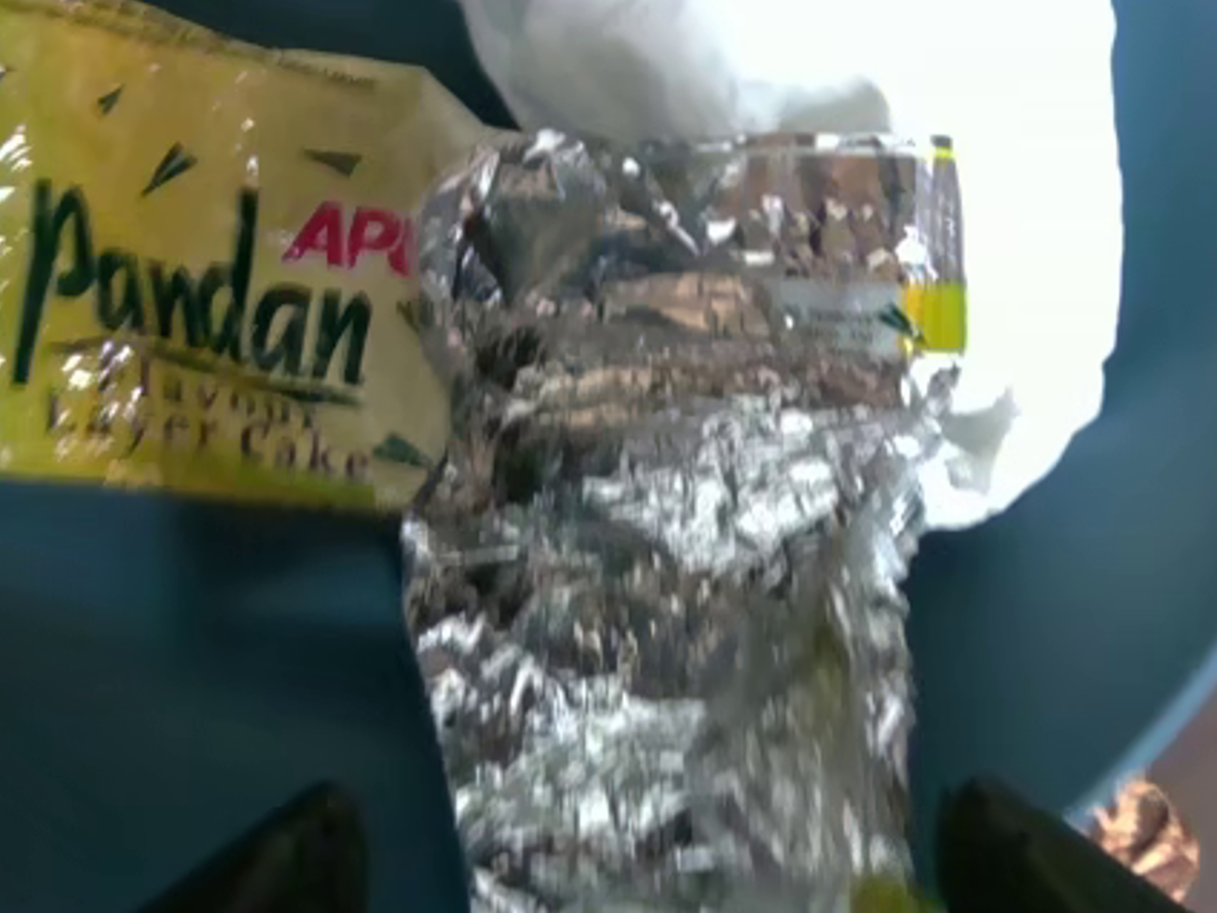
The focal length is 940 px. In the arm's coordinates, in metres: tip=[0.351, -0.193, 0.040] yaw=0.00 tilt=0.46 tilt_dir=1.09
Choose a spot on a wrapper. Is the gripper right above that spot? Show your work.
Wrapper: at (127, 185)
Spot straight below the gripper: (591, 726)
Gap right in the picture ≈ -0.056 m
Gap up in the picture ≈ 0.070 m
Picture right, in the arm's axes = (cos(yaw), sin(yaw)) = (cos(0.00), sin(0.00)) = (1.000, 0.000)
Picture up, in the arm's axes = (-sin(yaw), cos(yaw)) = (0.000, 1.000)
Move = gap right × picture right + gap up × picture up = -0.056 × (1.000, 0.000) + 0.070 × (0.000, 1.000) = (-0.056, 0.070) m
Goal = tip + move = (0.351, -0.193) + (-0.056, 0.070) = (0.295, -0.123) m
Length of the move = √((-0.056)² + 0.070²) = 0.090 m
Lined up (within 0.02 m)? 0.090 ≥ 0.02, so no
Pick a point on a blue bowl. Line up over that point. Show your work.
Blue bowl: at (58, 670)
Spot straight below the gripper: (591, 726)
Gap right in the picture ≈ -0.063 m
Gap up in the picture ≈ 0.013 m
Picture right, in the arm's axes = (cos(yaw), sin(yaw)) = (cos(0.00), sin(0.00)) = (1.000, 0.000)
Picture up, in the arm's axes = (-sin(yaw), cos(yaw)) = (0.000, 1.000)
Move = gap right × picture right + gap up × picture up = -0.063 × (1.000, 0.000) + 0.013 × (0.000, 1.000) = (-0.063, 0.013) m
Goal = tip + move = (0.351, -0.193) + (-0.063, 0.013) = (0.288, -0.180) m
Length of the move = √((-0.063)² + 0.013²) = 0.064 m
Lined up before the move (within 0.02 m)? 0.064 ≥ 0.02, so no
